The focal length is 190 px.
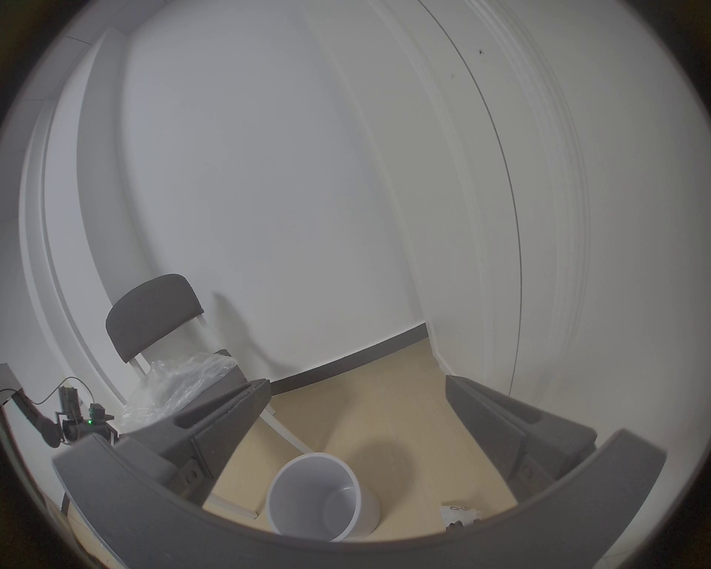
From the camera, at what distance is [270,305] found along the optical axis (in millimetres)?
774

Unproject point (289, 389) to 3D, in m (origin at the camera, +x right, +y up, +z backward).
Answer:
(-0.358, -0.560, -0.916)

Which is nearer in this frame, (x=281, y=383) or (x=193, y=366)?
(x=193, y=366)

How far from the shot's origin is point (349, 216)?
709 millimetres

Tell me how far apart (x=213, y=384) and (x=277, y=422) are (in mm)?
211

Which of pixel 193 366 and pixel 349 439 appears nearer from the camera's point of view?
pixel 193 366

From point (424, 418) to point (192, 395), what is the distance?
71.3 centimetres

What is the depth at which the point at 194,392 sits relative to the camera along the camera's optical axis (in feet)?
1.18

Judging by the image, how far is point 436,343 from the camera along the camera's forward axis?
0.60m

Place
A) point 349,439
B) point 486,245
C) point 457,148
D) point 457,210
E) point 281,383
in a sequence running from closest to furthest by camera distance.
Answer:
point 457,148 < point 486,245 < point 457,210 < point 349,439 < point 281,383

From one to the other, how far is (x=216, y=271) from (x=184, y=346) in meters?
0.43

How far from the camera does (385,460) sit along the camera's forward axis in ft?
1.55

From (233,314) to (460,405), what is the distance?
91.5 centimetres

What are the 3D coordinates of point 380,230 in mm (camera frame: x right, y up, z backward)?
(99, 215, -741)

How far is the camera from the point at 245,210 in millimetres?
644

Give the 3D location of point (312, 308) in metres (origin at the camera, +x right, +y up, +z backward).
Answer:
(-0.186, -0.100, -0.804)

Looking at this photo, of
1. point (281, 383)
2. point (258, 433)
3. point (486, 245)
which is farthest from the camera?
point (281, 383)

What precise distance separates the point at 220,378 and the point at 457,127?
70.8 cm

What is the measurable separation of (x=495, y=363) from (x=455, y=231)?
0.771 feet

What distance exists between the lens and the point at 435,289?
447 mm

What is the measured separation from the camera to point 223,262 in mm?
690

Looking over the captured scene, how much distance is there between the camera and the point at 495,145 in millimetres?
130

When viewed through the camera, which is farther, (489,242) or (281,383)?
(281,383)
